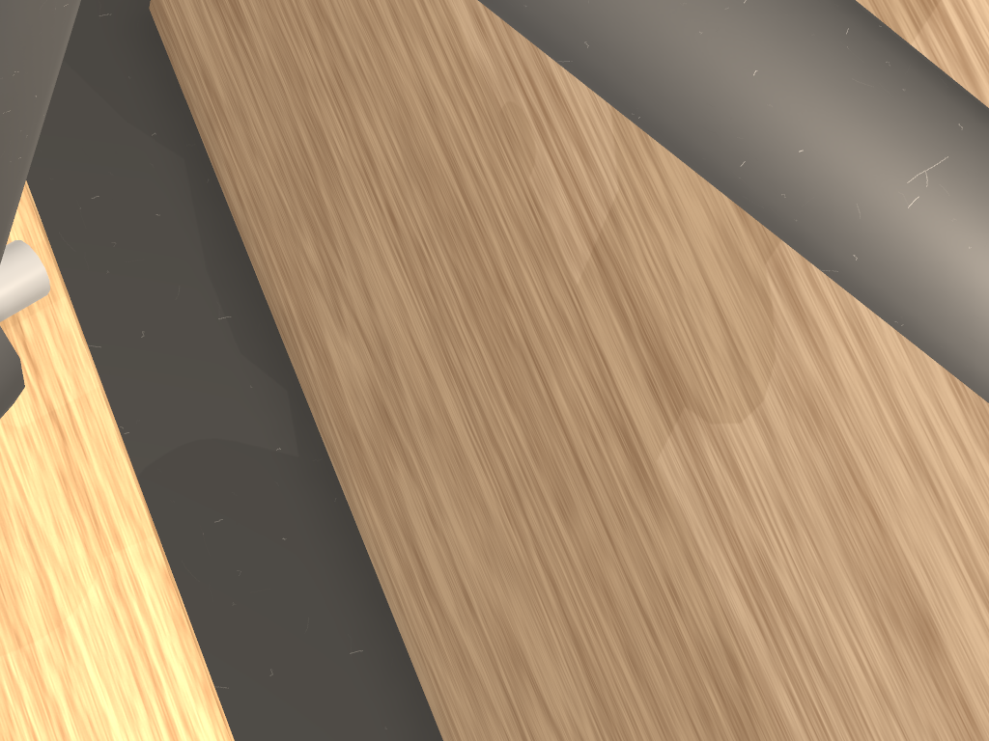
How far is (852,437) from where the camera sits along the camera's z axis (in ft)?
4.55

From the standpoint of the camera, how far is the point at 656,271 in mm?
1540

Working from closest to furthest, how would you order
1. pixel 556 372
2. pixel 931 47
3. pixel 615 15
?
pixel 615 15
pixel 931 47
pixel 556 372

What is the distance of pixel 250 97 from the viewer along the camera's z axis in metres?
2.07

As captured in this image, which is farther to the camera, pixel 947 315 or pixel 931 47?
pixel 931 47

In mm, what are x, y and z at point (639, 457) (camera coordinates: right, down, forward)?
(73, 44, 1610)

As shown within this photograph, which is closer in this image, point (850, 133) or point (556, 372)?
point (850, 133)

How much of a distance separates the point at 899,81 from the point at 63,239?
1.40 metres

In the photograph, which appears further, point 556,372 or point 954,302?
point 556,372

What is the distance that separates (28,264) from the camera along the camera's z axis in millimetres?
1346

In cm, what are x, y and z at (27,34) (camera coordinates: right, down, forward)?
(-13.2, -9.5, 90.0)

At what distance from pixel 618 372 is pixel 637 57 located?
84.5 centimetres

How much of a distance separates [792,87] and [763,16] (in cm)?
1.8

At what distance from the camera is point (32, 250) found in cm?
134.9

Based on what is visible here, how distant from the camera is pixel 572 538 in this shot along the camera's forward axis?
1.72 meters

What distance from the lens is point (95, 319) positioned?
2101 millimetres

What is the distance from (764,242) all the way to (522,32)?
653mm

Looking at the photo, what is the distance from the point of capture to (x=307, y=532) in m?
2.05

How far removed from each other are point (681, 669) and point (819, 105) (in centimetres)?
87.8

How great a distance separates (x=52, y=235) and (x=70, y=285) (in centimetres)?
4.0

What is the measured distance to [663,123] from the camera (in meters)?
0.78

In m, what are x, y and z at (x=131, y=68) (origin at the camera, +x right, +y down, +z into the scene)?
(-0.251, -0.209, 2.208)

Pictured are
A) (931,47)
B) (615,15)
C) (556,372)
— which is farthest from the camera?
(556,372)
